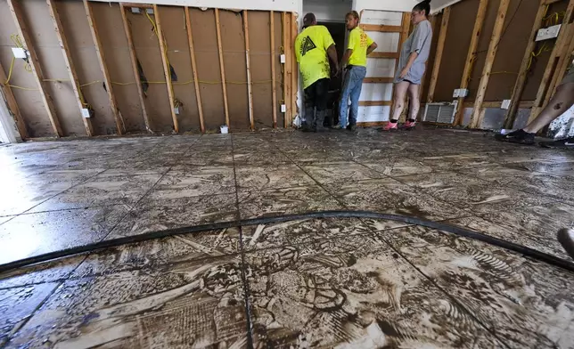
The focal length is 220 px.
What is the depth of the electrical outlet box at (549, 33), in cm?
284.6
